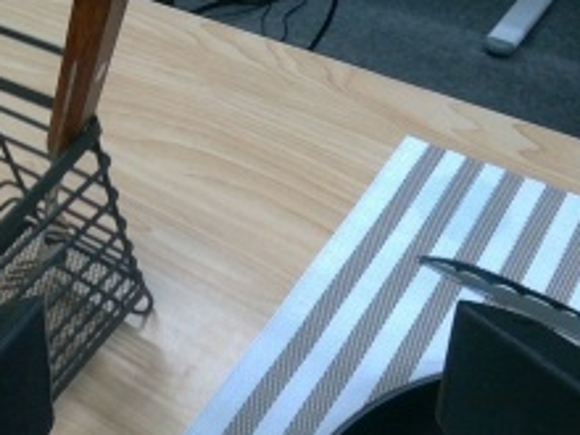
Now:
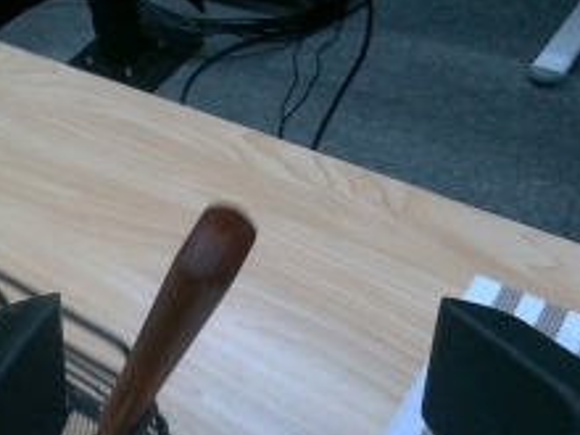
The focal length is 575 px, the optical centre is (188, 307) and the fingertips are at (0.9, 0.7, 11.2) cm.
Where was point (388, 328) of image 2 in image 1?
[326, 178]
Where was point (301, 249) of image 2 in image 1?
[249, 115]
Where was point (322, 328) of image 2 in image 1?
[265, 177]
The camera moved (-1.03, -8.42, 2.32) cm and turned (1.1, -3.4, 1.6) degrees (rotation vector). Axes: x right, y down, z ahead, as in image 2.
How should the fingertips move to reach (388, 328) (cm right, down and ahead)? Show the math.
Same point in image 1: (326, 178)
Lens distortion: small
With the camera's turn undone = (326, 178) rotated by (-1.1, 3.4, -1.6) degrees = (358, 183)
Disparity in y = 183 - 328 = -145 px
Pixels from centre = 183 - 307 = -124 px
Depth = (focal length · move down - pixels from centre · move ahead) / disparity = (575 · (-8.42) - (-124) · 2.32) / (-145) = (-4841.5 - (-287.68)) / (-145) = -4553.82 / (-145) = 31.4 cm
Right of the camera = (x - centre x) · depth / focal length = (388 - 188) · 31.4 / 575 = 10.9 cm
Down from the camera = (y - centre y) · depth / focal length = (328 - 307) · 31.4 / 575 = 1.1 cm
From the fingertips = (right, down, depth) - fingertips = (10.9, 1.1, 31.4) - (0.9, 0.7, 11.2) = (10.0, 0.4, 20.2) cm
Between the fingers? no
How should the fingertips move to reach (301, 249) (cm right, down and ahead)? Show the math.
Same point in image 1: (249, 115)
Lens distortion: small
With the camera's turn undone = (249, 115) rotated by (-1.1, 3.4, -1.6) degrees = (278, 124)
Disparity in y = 124 - 249 = -125 px
Pixels from centre = 124 - 307 = -183 px
Depth = (focal length · move down - pixels from centre · move ahead) / disparity = (575 · (-8.42) - (-183) · 2.32) / (-125) = (-4841.5 - (-424.56)) / (-125) = -4416.94 / (-125) = 35.3 cm
Right of the camera = (x - centre x) · depth / focal length = (301 - 188) · 35.3 / 575 = 6.9 cm
Down from the camera = (y - centre y) · depth / focal length = (249 - 307) · 35.3 / 575 = -3.6 cm
From the fingertips = (right, down, depth) - fingertips = (6.9, -3.6, 35.3) - (0.9, 0.7, 11.2) = (6.0, -4.3, 24.1) cm
Between the fingers? no
